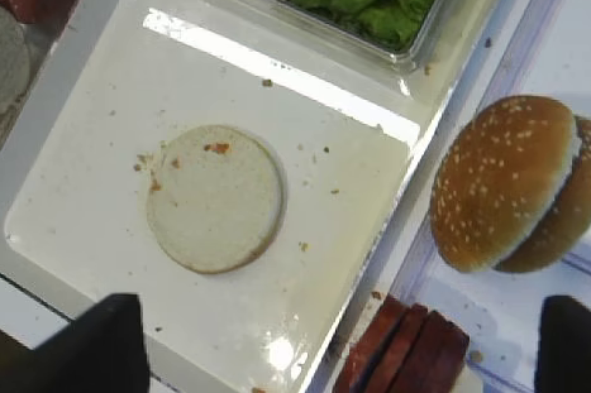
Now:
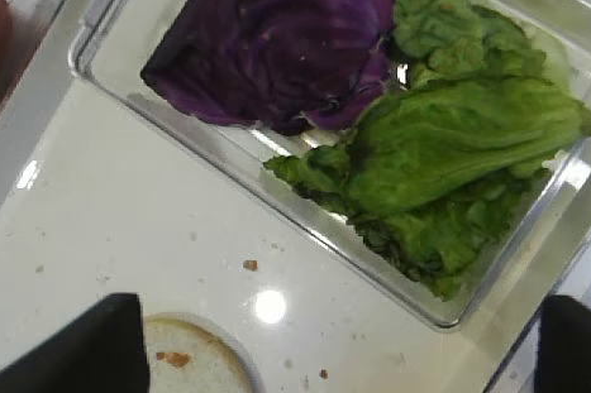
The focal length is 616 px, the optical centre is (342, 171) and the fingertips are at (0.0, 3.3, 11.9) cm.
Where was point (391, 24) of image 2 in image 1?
out of view
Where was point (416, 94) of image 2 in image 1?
out of view
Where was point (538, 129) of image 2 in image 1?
out of view
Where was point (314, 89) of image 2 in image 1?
out of view
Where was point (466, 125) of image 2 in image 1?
out of view
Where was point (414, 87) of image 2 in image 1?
out of view
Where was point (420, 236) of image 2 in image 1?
[382, 22]
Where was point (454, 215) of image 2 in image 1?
[403, 2]
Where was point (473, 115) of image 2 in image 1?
out of view
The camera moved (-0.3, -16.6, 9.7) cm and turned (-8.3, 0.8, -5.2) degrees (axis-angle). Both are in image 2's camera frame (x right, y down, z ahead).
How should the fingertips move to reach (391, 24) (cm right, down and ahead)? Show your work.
Same point in image 1: out of view, so can't triangulate
Depth ≈ 24.8 cm
Right of the camera = (x − centre x) × depth ÷ focal length = (391 − 342) × 24.8 ÷ 616 = 2.0 cm
Down from the camera = (y − centre y) × depth ÷ focal length = (24 − 171) × 24.8 ÷ 616 = -5.9 cm
From the fingertips = (right, down, depth) − fingertips = (2.0, -5.9, 24.8) − (0.0, 3.3, 11.9) = (2.0, -9.2, 12.9) cm
Would the fingertips close on that exact spot? no
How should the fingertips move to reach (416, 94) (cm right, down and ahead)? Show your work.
Same point in image 1: out of view, so can't triangulate
Depth ≈ 24.4 cm
Right of the camera = (x − centre x) × depth ÷ focal length = (416 − 342) × 24.4 ÷ 616 = 2.9 cm
Down from the camera = (y − centre y) × depth ÷ focal length = (94 − 171) × 24.4 ÷ 616 = -3.0 cm
From the fingertips = (right, down, depth) − fingertips = (2.9, -3.0, 24.4) − (0.0, 3.3, 11.9) = (2.9, -6.3, 12.5) cm
Would the fingertips close on that exact spot? no
